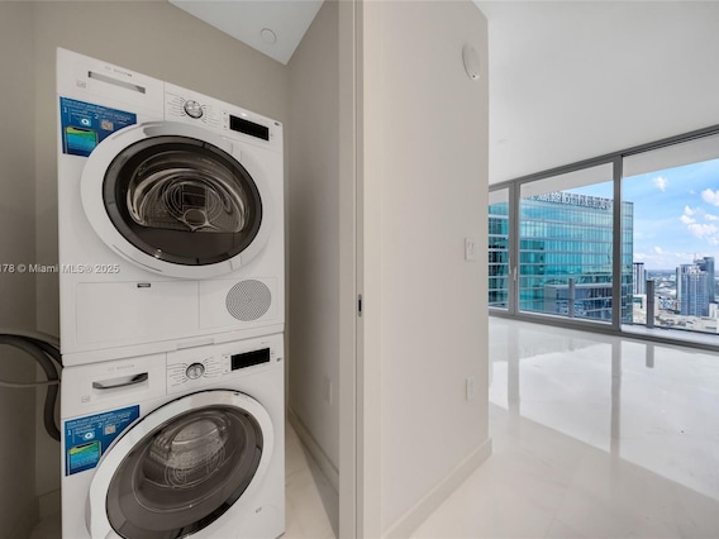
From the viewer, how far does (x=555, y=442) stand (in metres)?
1.72

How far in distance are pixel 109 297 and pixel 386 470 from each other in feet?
3.62

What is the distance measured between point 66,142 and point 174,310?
21.7 inches

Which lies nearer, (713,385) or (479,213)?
(479,213)

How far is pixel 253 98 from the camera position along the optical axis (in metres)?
1.83

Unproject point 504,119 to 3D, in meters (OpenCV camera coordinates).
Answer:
(1.59, -1.65, 3.15)

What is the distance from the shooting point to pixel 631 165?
13.1 ft

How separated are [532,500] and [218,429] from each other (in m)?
1.41

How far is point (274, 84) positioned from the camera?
192 centimetres

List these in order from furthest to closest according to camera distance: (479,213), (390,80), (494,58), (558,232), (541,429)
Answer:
(558,232) → (494,58) → (541,429) → (479,213) → (390,80)

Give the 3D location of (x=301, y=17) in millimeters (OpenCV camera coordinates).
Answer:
(-328, -1441, 1646)

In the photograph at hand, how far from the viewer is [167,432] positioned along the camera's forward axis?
944mm

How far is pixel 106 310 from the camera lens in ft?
2.81

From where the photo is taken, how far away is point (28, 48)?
3.96 ft

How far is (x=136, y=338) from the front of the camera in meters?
0.89

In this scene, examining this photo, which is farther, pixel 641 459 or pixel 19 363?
pixel 641 459

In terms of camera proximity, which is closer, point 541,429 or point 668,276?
point 541,429

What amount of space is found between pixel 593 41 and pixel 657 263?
3381 mm

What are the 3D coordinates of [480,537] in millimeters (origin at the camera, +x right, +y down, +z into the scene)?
(479, 1060, 1134)

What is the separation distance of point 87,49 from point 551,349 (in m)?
4.66

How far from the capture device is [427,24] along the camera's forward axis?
1.23 metres

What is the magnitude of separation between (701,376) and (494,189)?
4.03 meters

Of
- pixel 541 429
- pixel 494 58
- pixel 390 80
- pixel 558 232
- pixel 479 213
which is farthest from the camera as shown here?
pixel 558 232
